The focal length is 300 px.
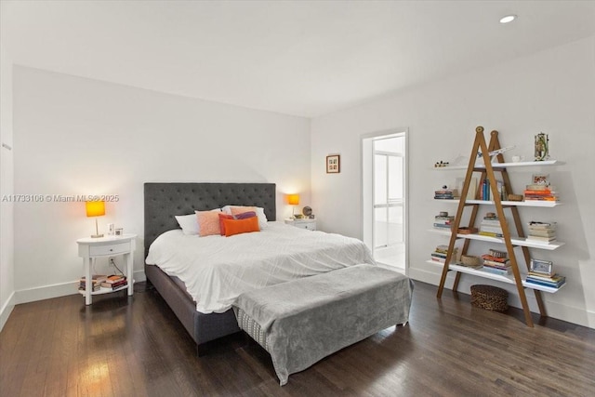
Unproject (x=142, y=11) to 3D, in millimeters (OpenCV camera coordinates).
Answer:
(-1172, -1415, 2271)

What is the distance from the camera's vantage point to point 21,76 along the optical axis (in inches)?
131

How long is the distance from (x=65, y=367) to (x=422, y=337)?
2.80 metres

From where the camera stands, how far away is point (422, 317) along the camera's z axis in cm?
301

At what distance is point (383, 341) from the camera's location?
254 centimetres

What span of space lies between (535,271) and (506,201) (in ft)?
2.36

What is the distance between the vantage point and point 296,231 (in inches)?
159

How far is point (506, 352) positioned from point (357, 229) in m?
2.84

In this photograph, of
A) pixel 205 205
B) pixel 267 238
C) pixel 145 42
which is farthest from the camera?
pixel 205 205

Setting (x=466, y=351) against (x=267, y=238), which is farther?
(x=267, y=238)

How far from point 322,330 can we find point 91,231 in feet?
10.4

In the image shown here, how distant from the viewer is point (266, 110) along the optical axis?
5215mm

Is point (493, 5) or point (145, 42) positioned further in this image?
point (145, 42)

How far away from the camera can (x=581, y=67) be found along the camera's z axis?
9.14 ft

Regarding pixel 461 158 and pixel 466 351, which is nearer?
pixel 466 351

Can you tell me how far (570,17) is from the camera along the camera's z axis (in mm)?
2379

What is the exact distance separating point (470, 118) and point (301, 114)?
290 cm

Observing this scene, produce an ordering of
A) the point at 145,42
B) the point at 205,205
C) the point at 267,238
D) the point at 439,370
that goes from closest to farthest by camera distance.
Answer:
the point at 439,370 < the point at 145,42 < the point at 267,238 < the point at 205,205

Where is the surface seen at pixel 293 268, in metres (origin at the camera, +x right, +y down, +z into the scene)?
(-0.04, 0.65, 2.80)

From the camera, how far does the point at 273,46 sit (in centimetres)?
284

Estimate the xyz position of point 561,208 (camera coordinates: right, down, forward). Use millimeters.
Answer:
(2582, 100, 2938)

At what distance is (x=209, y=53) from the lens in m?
2.97

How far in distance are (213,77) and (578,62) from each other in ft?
12.3
